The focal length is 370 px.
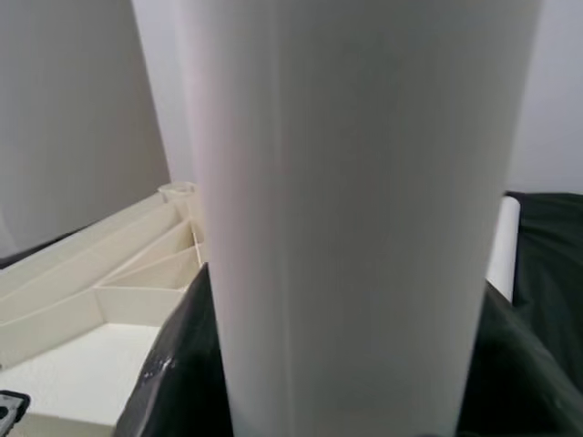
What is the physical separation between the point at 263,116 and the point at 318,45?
1.1 centimetres

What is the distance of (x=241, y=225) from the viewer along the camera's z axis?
5.6cm

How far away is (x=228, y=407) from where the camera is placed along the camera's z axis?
63 mm

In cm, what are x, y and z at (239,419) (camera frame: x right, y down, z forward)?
(-0.9, 3.4, 6.1)

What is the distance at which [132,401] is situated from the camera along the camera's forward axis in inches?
2.23

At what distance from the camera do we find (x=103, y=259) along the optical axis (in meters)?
0.356

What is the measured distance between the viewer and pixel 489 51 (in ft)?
0.154

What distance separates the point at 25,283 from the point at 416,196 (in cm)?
37.5

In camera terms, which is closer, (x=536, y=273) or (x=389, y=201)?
(x=389, y=201)

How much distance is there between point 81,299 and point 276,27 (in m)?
0.308

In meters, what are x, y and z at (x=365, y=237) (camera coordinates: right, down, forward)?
(0.011, 0.003, 0.053)

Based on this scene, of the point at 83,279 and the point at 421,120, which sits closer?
the point at 421,120

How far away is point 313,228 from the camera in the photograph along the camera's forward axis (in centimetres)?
5.3

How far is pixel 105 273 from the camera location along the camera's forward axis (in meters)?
0.333

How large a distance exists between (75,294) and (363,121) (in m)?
0.310

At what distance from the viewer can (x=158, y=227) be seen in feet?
1.398

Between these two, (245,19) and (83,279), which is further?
(83,279)

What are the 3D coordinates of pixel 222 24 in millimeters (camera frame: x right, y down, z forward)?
(-9, -25, 47)

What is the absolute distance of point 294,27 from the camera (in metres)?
0.045

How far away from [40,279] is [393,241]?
360mm
